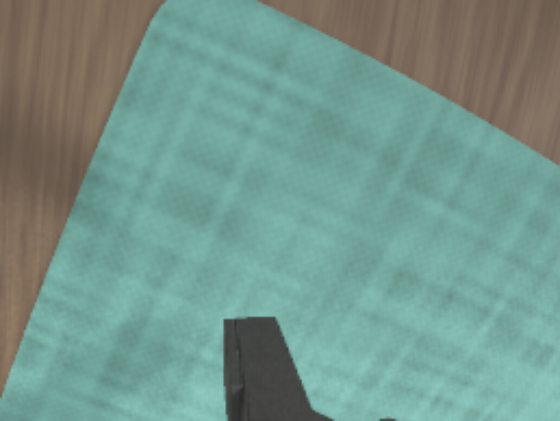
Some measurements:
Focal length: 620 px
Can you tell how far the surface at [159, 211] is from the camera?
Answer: 15.2 cm
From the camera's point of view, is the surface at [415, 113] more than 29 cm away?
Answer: Nope
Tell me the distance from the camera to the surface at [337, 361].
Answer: 17.3 cm
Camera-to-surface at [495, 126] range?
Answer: 15.7 cm
